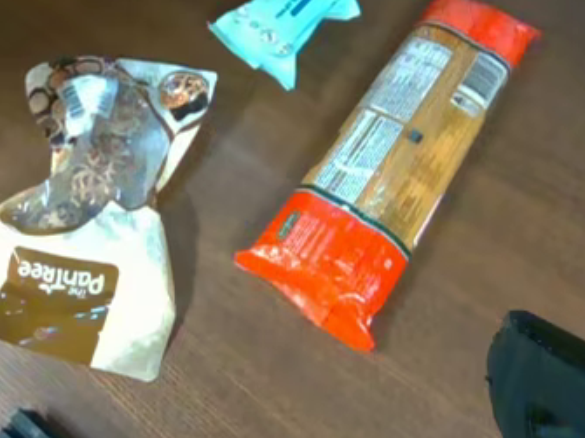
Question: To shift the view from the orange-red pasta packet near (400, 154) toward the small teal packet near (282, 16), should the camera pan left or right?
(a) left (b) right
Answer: a

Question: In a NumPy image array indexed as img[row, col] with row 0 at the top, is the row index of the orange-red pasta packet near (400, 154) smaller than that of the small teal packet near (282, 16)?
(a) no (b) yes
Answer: a

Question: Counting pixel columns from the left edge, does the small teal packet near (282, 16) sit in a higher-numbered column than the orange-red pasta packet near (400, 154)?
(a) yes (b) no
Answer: b

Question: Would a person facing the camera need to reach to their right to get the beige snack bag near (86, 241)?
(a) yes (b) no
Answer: a

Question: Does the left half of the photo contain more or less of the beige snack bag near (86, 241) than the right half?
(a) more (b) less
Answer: a

